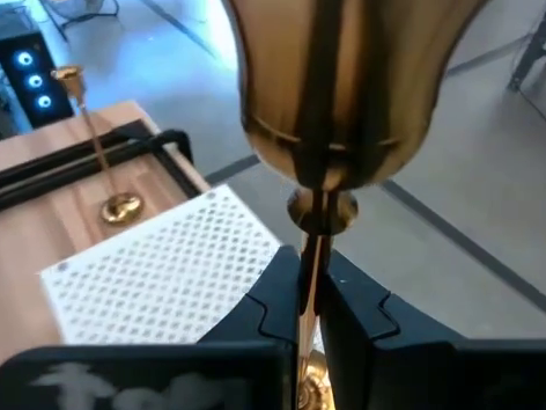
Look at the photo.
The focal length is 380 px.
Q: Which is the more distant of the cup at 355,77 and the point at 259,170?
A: point at 259,170
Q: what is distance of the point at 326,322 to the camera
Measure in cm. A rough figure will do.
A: 9
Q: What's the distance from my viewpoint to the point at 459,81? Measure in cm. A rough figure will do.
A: 255
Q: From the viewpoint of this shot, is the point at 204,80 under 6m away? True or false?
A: True.
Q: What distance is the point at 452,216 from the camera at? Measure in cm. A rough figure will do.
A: 173
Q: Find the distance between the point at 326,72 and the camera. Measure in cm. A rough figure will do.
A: 6
